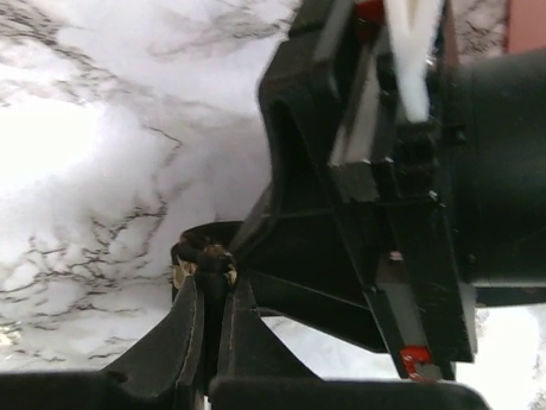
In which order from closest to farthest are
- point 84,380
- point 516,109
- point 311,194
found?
point 84,380
point 516,109
point 311,194

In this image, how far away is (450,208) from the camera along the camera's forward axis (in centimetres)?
9.4

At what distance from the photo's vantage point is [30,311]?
17.7cm

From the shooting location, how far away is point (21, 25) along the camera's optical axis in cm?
16.9

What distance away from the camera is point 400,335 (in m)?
0.12

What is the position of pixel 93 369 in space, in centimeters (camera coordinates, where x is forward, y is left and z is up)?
(18.8, 7.6, -6.9)

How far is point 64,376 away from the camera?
0.03 metres

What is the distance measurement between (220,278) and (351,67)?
2.78 inches

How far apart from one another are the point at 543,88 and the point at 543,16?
16.9cm

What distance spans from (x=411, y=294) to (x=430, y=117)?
0.142 feet

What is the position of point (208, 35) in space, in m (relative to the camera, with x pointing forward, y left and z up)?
(0.196, 0.027, 0.070)

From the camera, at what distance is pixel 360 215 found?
110mm

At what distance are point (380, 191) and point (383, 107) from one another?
1.6cm

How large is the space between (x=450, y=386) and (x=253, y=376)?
0.05 metres

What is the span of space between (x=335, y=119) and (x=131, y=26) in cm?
12.6

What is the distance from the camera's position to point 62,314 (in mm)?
182

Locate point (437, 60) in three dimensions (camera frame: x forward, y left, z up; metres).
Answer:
(0.097, -0.033, 0.029)

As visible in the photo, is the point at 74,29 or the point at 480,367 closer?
the point at 74,29

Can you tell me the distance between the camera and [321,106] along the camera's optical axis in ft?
0.30

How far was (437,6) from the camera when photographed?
2.99 inches

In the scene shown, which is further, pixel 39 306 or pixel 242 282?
pixel 39 306

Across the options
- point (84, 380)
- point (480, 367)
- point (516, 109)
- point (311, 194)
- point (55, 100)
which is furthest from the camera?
point (480, 367)

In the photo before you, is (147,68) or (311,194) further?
(147,68)
